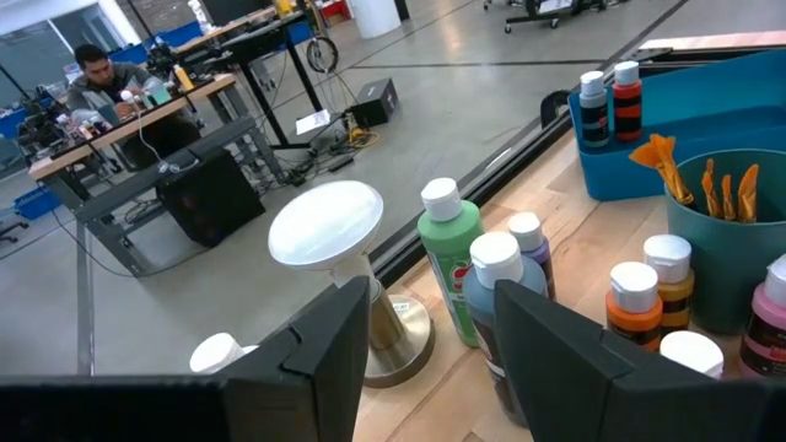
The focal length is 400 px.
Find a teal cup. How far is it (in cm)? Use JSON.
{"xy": [738, 247], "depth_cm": 24.4}
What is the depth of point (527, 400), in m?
0.09
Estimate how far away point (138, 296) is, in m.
2.39
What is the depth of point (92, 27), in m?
4.46
